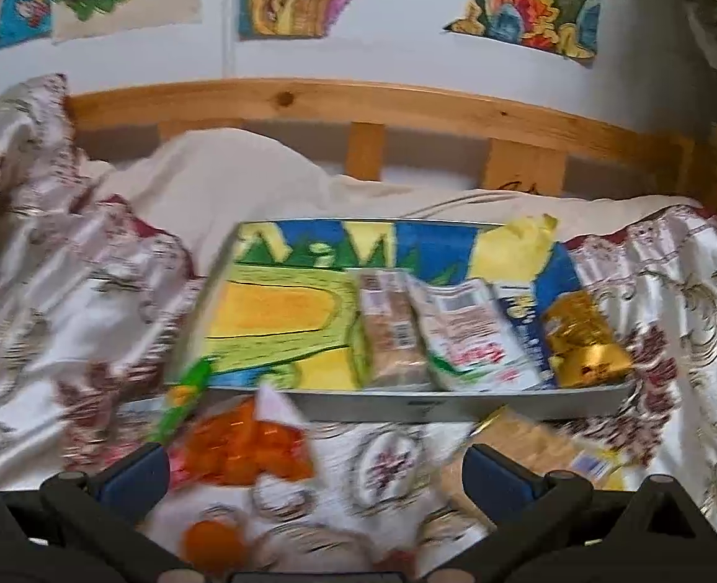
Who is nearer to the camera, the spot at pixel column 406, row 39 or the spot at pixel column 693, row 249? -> The spot at pixel column 693, row 249.
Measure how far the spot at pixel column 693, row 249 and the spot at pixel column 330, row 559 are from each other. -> Approx. 48.4 centimetres.
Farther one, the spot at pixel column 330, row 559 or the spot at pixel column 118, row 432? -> The spot at pixel column 118, row 432.
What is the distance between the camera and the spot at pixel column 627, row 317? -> Approx. 41.7 centimetres.
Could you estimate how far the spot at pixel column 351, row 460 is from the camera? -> Approx. 29.8 centimetres.
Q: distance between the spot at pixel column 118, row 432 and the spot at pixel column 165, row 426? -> Approx. 3.4 centimetres.
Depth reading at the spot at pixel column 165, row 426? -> Approx. 26.0 centimetres.
